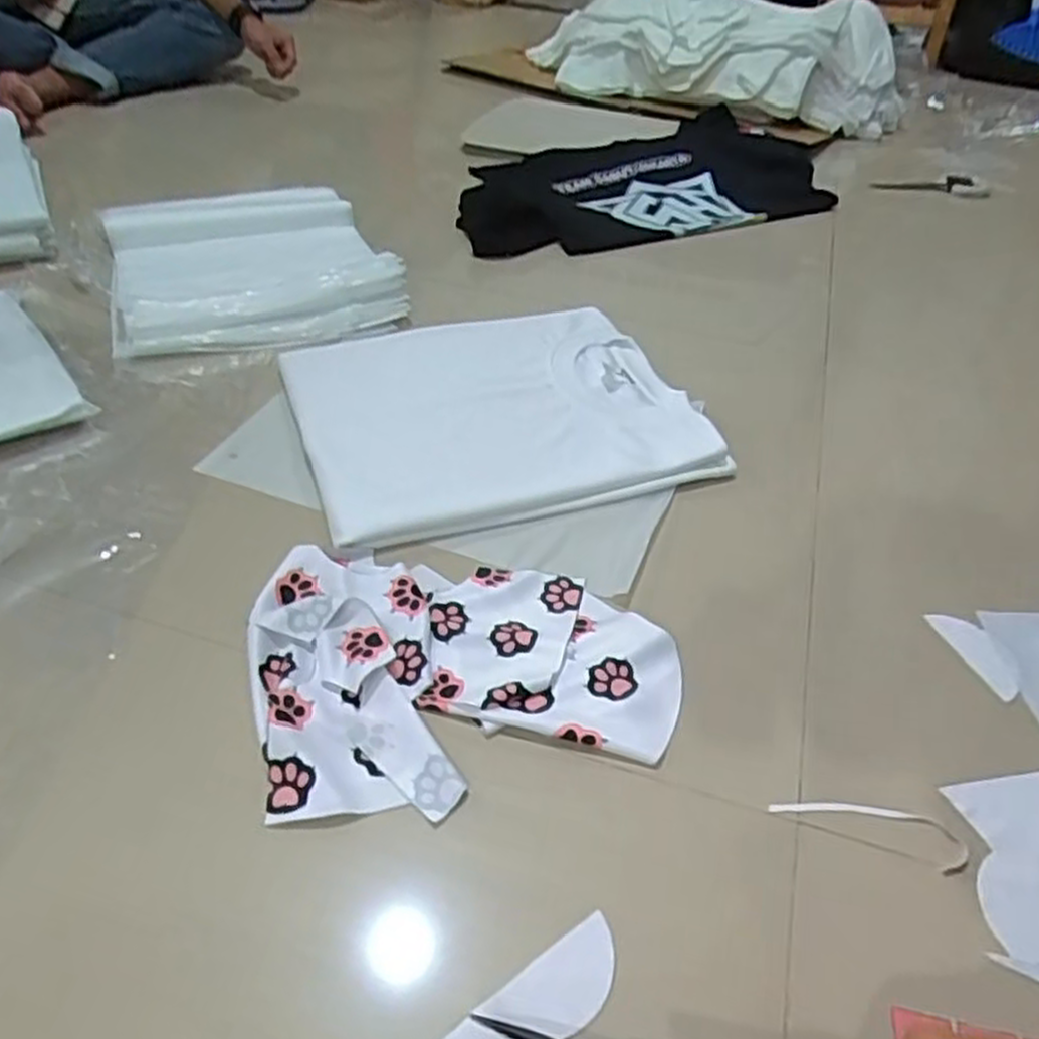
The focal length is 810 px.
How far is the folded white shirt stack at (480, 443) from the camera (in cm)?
78.0
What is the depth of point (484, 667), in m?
0.545
